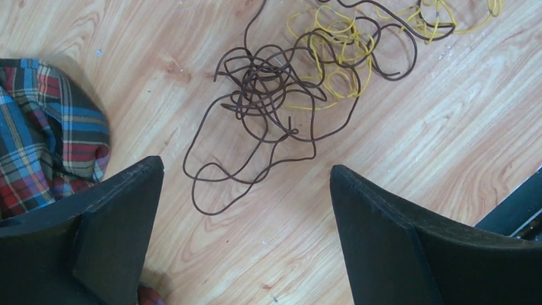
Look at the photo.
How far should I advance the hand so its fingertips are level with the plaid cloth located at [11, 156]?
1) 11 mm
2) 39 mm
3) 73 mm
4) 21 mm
3) 73 mm
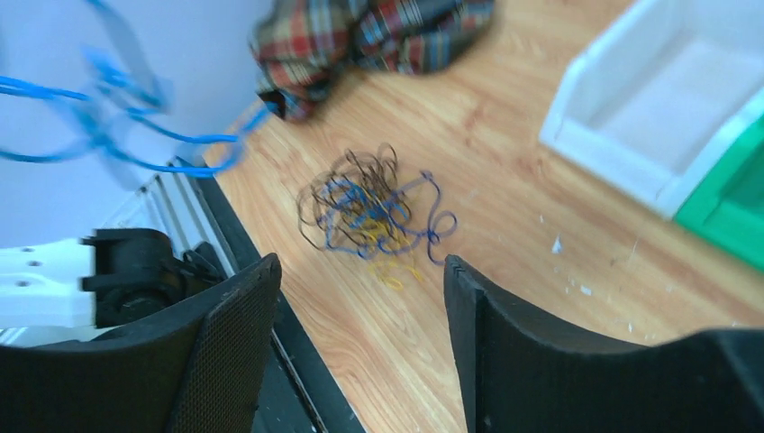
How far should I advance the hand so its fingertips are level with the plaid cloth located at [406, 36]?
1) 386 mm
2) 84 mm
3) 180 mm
1) 386 mm
